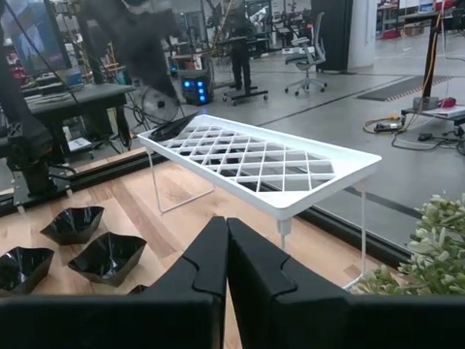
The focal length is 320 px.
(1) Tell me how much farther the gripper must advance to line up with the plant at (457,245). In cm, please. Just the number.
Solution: 2.7
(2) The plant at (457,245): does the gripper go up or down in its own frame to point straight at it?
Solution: down
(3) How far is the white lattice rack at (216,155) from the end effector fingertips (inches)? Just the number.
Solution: 11.5
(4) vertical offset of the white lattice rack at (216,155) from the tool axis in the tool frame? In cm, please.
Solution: down 6.1
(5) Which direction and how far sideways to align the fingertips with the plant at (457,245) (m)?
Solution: right 0.110
